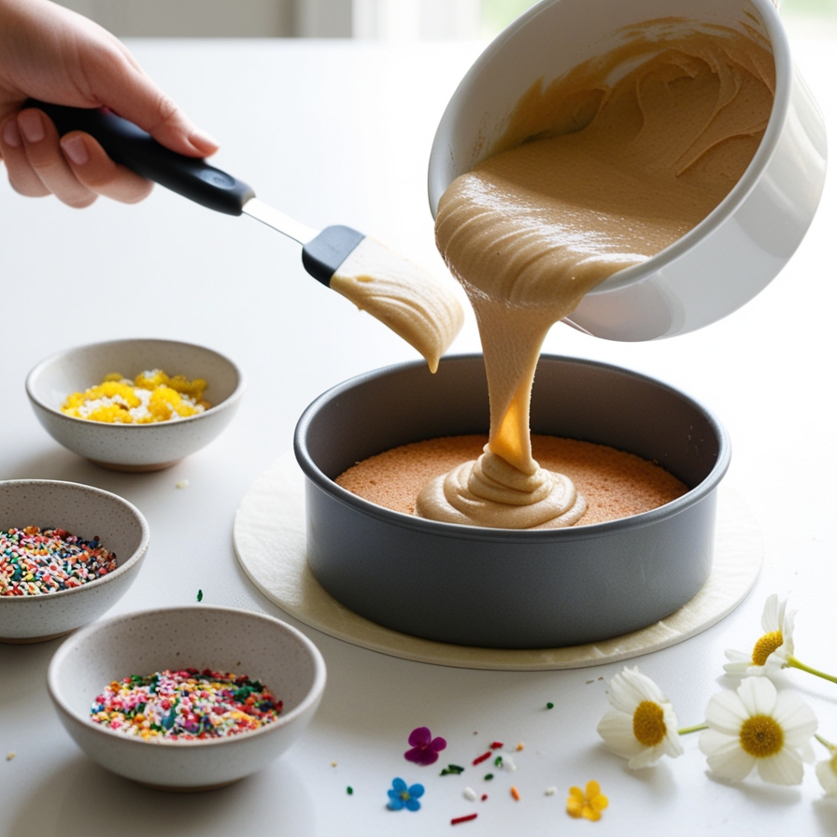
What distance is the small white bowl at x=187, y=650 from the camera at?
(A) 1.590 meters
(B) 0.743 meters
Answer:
B
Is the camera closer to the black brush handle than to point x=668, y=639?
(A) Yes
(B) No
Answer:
B
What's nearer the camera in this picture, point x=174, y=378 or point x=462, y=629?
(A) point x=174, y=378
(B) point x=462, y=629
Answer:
B
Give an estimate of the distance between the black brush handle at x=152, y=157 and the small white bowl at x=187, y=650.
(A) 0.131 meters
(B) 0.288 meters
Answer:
B
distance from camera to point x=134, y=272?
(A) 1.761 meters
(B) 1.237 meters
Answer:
B
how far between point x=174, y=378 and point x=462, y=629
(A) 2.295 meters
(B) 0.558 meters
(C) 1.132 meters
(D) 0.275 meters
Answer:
D
